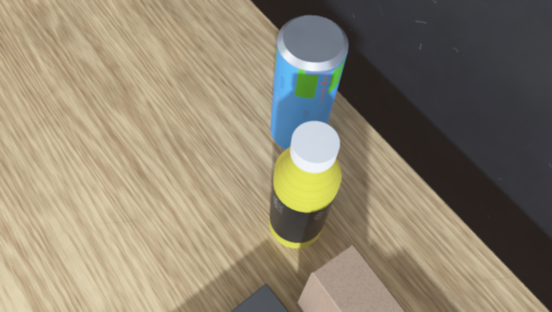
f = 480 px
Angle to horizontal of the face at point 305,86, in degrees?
90 deg

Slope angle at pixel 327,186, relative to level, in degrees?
70 deg

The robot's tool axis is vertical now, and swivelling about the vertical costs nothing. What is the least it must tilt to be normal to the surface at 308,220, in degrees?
90 deg

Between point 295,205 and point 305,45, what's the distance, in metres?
0.116 m

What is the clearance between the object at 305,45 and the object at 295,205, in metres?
0.044 m

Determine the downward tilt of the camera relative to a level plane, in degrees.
62 deg

